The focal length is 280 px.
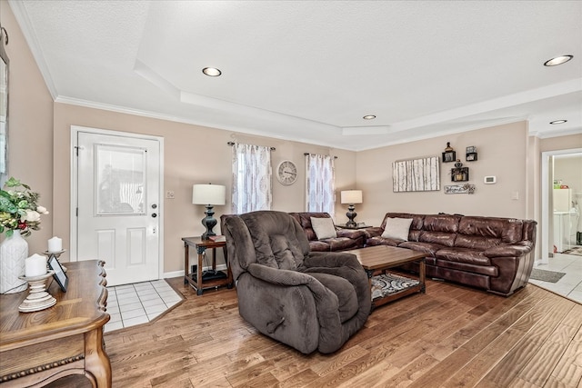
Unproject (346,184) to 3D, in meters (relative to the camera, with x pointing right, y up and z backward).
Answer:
(1.24, 0.21, -6.37)

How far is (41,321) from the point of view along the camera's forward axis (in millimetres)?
1098

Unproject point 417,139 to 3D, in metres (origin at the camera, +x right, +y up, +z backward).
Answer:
(2.40, 1.03, -5.34)

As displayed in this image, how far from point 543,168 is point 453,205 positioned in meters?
1.81

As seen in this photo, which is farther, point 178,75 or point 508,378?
point 178,75

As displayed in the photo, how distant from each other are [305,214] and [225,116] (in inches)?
84.8

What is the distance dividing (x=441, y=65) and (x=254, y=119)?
2.48 meters

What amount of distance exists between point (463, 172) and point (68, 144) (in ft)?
18.5

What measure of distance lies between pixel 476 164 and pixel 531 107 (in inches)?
45.0

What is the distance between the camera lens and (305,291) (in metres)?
2.05

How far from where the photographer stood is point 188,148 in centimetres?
422

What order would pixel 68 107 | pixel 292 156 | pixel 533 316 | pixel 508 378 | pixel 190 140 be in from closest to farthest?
1. pixel 508 378
2. pixel 533 316
3. pixel 68 107
4. pixel 190 140
5. pixel 292 156

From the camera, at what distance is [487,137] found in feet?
14.5

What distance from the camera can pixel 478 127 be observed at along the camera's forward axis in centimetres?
448

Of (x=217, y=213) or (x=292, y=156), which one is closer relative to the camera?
(x=217, y=213)

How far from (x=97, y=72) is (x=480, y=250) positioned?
5.00 metres

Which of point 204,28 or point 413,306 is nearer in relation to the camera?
point 204,28

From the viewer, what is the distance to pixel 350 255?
270cm

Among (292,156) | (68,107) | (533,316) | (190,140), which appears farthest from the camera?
(292,156)

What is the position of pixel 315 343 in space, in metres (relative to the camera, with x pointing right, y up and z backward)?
(0.17, -1.07, -2.02)

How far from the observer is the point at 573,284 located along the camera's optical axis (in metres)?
3.83

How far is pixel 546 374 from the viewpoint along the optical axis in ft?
6.17

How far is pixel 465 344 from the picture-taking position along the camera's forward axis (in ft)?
7.39
